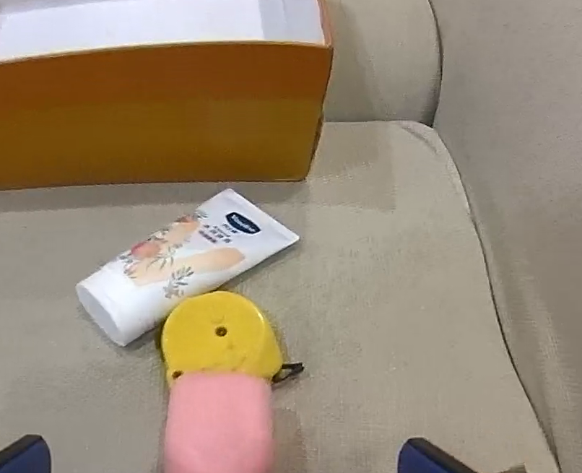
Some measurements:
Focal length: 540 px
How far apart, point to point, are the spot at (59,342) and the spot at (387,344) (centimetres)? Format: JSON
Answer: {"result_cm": 16.9}
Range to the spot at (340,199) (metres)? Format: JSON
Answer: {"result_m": 0.344}
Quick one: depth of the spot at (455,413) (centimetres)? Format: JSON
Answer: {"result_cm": 25.8}
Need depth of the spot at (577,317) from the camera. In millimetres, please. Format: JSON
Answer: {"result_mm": 266}
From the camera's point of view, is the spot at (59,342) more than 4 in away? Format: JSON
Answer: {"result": true}
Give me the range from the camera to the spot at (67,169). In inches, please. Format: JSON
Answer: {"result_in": 12.3}
